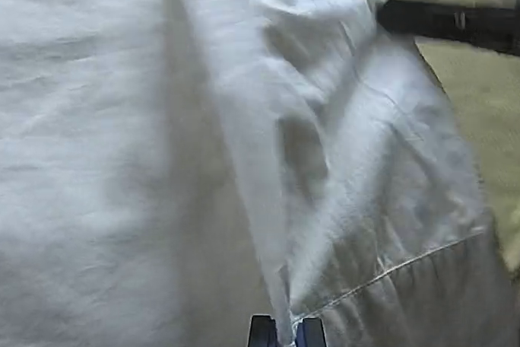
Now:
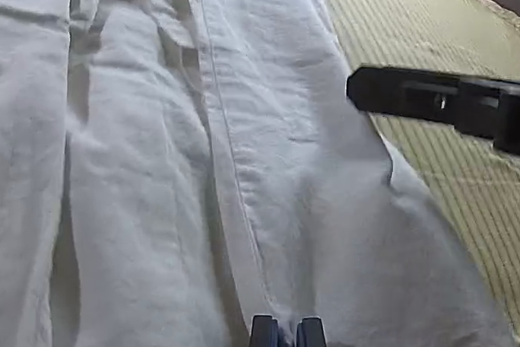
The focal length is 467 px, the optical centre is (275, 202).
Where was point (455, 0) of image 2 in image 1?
out of view
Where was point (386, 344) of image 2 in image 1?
out of view
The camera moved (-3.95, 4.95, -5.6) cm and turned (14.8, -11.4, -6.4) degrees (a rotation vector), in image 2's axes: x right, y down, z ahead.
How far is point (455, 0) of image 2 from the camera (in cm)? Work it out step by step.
Match in image 1: out of view, so can't triangulate
Depth ≈ 51.2 cm
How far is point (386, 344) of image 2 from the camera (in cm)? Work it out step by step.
Match in image 1: out of view, so can't triangulate
Depth ≈ 14.0 cm
